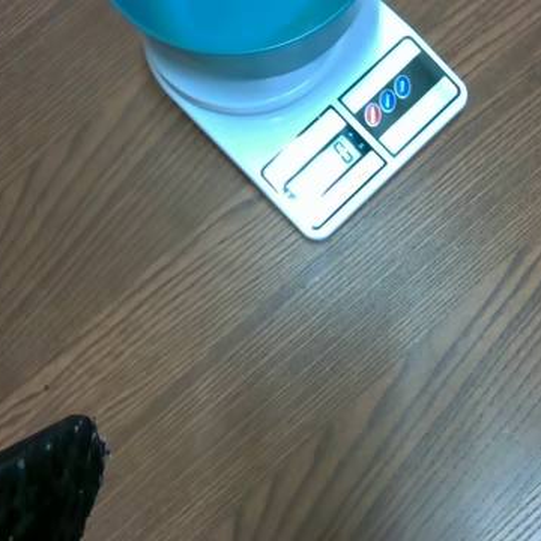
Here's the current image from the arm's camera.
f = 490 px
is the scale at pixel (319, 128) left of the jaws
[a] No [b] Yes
b

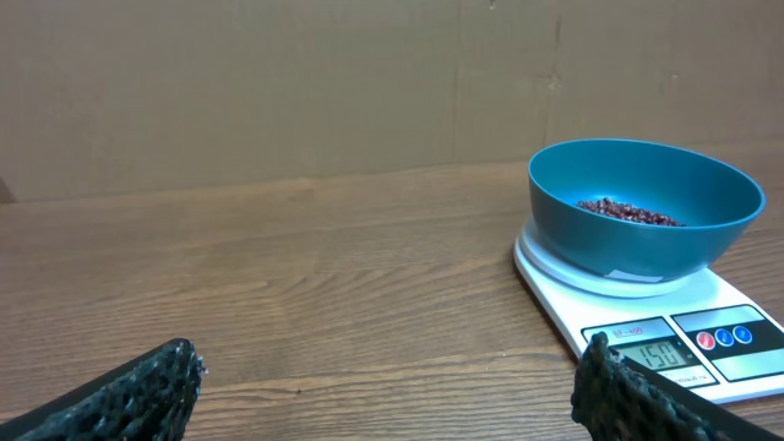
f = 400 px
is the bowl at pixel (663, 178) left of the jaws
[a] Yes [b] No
b

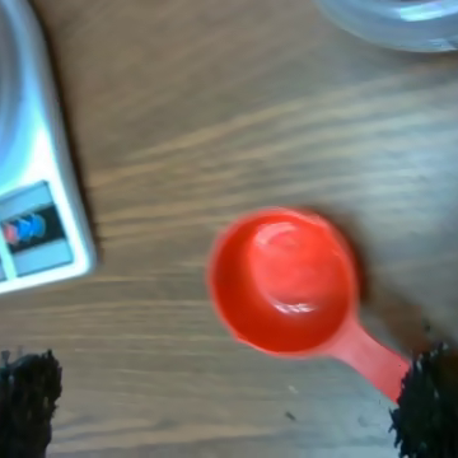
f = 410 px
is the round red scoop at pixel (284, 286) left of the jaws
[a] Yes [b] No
b

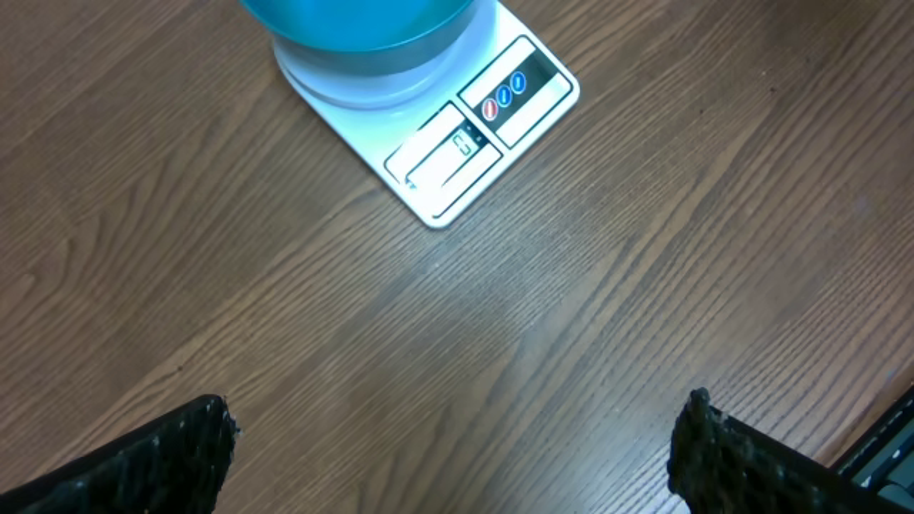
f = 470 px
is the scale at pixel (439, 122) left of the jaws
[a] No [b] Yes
b

